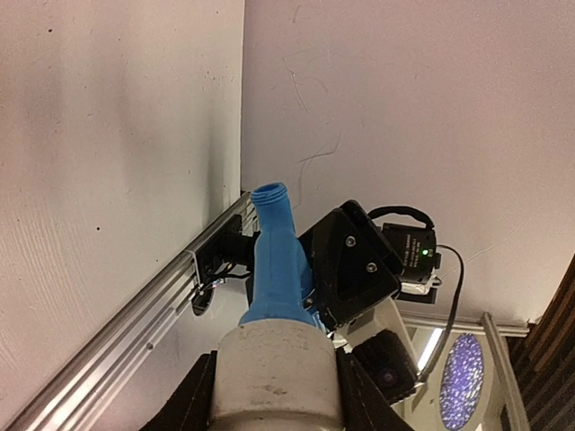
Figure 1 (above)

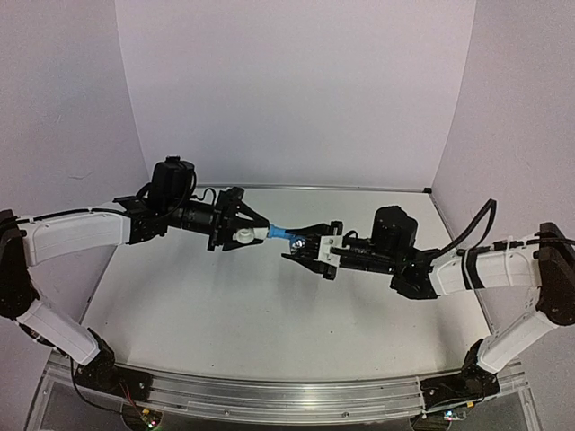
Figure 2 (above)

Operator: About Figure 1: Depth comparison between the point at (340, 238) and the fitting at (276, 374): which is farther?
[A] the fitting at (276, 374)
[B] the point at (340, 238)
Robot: [B]
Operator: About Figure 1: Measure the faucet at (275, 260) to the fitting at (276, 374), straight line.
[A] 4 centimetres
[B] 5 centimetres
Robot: [B]
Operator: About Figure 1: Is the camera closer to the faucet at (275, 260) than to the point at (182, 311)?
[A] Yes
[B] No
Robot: [A]
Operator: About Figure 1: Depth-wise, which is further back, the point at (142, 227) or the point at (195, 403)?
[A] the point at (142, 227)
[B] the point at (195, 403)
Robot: [A]
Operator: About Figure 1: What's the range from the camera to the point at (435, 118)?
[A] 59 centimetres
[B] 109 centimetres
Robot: [A]
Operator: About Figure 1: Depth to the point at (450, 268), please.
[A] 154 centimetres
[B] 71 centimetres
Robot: [B]
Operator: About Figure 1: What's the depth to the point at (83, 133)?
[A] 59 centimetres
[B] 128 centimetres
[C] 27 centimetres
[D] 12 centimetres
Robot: [C]
